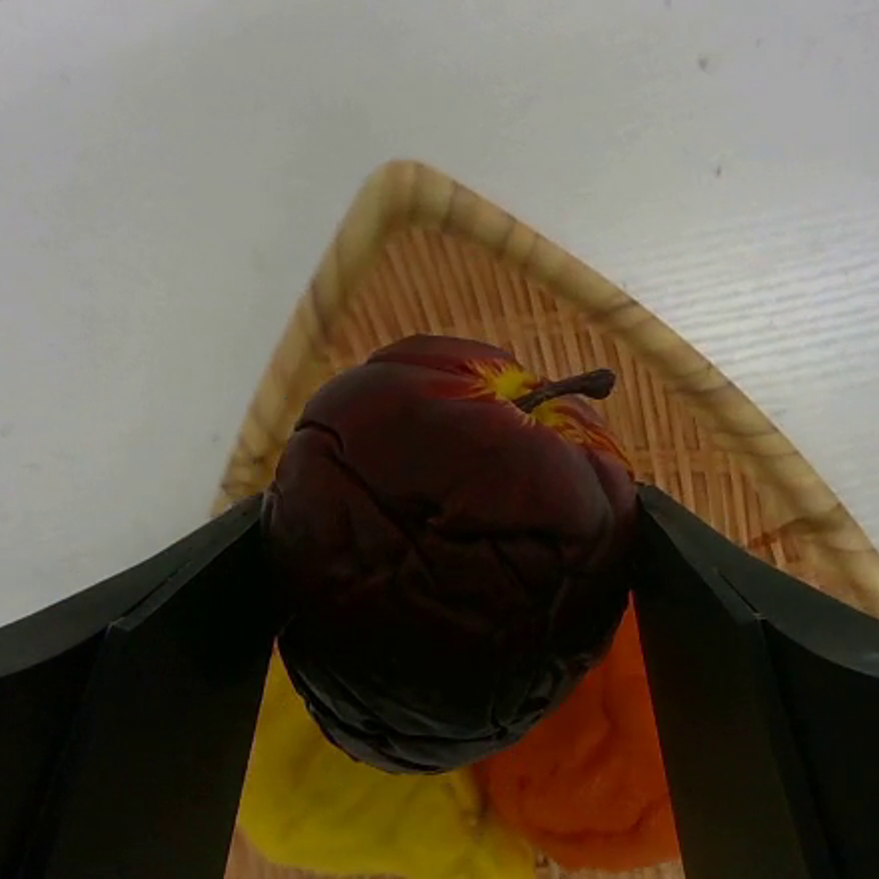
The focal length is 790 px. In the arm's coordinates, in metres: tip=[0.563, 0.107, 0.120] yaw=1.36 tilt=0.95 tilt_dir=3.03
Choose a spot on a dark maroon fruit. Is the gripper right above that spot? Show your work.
Dark maroon fruit: pixel (440, 560)
Going straight down, the gripper lands at: (456, 508)
Gap right in the image ≈ 0.006 m (measured parallel to the ground, though from here the point appears left of the landing spot)
Gap up in the image ≈ -0.004 m
Image right, in the arm's axes = (cos(yaw), sin(yaw)) = (cos(1.36), sin(1.36)) = (0.209, 0.978)
Image up, in the arm's axes = (-sin(yaw), cos(yaw)) = (-0.978, 0.209)
Move = gap right × image right + gap up × image up = 0.006 × (0.209, 0.978) + (-0.004) × (-0.978, 0.209) = (0.005, 0.005) m
Target = tip + move = (0.563, 0.107) + (0.005, 0.005) = (0.568, 0.112) m
Length of the move = √(0.005² + 0.005²) = 0.007 m
Lined up (within 0.02 m)? 0.007 < 0.02, so yes
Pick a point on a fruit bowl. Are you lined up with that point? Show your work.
Fruit bowl: pixel (416, 194)
Going straight down, the gripper lands at: (456, 508)
Gap right in the image ≈ -0.012 m
Gap up in the image ≈ 0.070 m
Image right, in the arm's axes = (cos(yaw), sin(yaw)) = (cos(1.36), sin(1.36)) = (0.209, 0.978)
Image up, in the arm's axes = (-sin(yaw), cos(yaw)) = (-0.978, 0.209)
Move = gap right × image right + gap up × image up = -0.012 × (0.209, 0.978) + 0.070 × (-0.978, 0.209) = (-0.071, 0.003) m
Target = tip + move = (0.563, 0.107) + (-0.071, 0.003) = (0.492, 0.110) m
Length of the move = √((-0.071)² + 0.003²) = 0.071 m
Lined up (within 0.02 m)? 0.071 ≥ 0.02, so no
